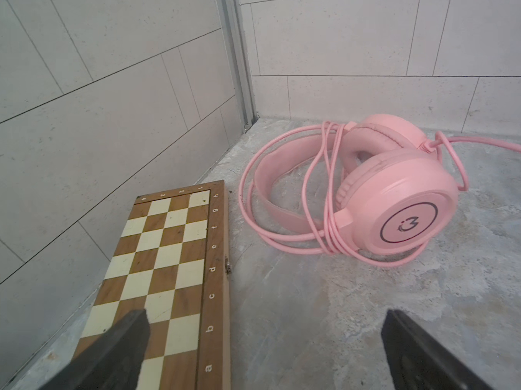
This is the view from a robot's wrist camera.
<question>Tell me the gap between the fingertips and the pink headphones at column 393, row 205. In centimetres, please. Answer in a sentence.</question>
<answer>Measured at the fingertips, my distance to the pink headphones at column 393, row 205 is 15.4cm.</answer>
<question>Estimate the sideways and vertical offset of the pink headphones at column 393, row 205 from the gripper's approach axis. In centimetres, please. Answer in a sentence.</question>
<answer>To line the gripper up with the pink headphones at column 393, row 205 in its own frame, it should move 10.5cm right and 2.5cm down.</answer>
